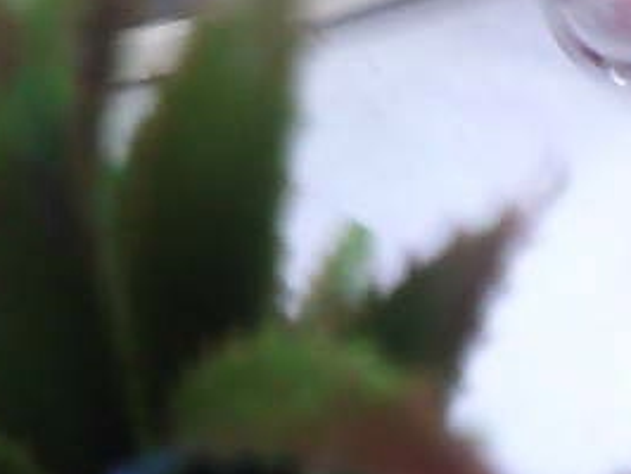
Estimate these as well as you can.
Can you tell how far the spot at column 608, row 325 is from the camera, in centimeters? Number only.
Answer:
30.3
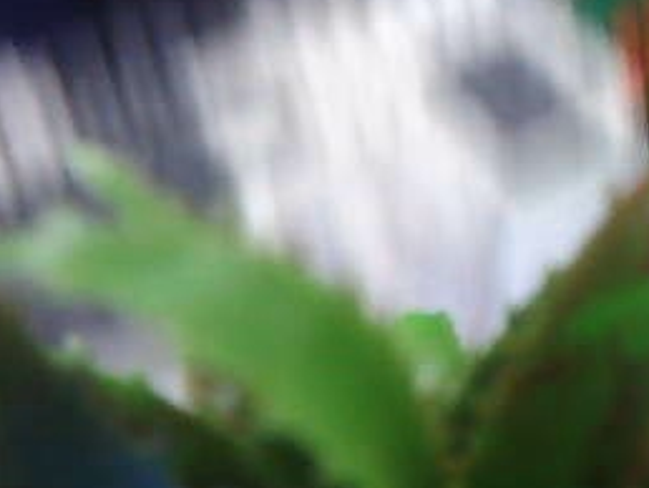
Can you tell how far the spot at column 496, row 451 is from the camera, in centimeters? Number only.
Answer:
8.8
